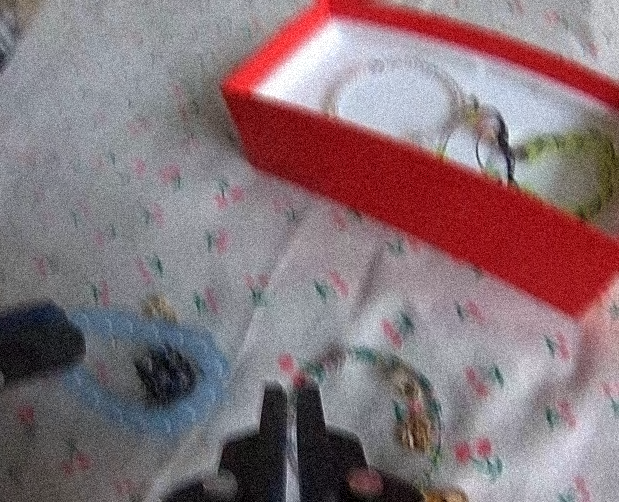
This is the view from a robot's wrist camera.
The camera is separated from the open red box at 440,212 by 6.4 inches.
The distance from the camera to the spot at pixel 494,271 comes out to 6.7 inches.
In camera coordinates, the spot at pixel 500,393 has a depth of 5.8 inches.
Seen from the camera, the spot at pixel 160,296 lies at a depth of 7.6 inches.
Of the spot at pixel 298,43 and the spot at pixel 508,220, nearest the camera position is the spot at pixel 508,220.
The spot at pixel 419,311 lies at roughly 6.7 inches from the camera.
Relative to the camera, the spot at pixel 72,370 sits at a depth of 7.2 inches.
